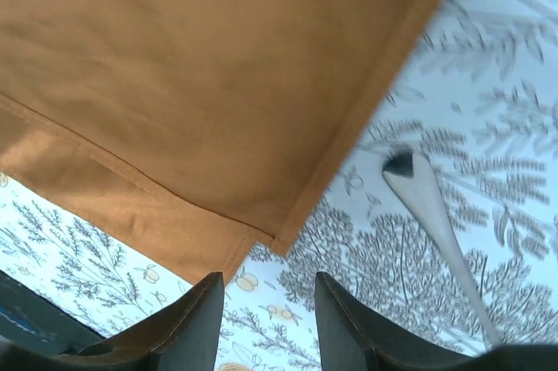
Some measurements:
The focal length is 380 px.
### Quick check: is the cloth at (x=191, y=126) left or right of the hand in the frame?
left

### In the picture, would the cloth at (x=191, y=126) be moved right or left to get to the silver spoon at (x=408, y=171)?
right

### Is a 2.3 inches forward movement of the gripper going to undershoot the silver spoon at (x=408, y=171) with the fingertips?
No.

### Would going 3 inches forward take the gripper's fingertips beyond the cloth at (x=191, y=126)?
Yes.

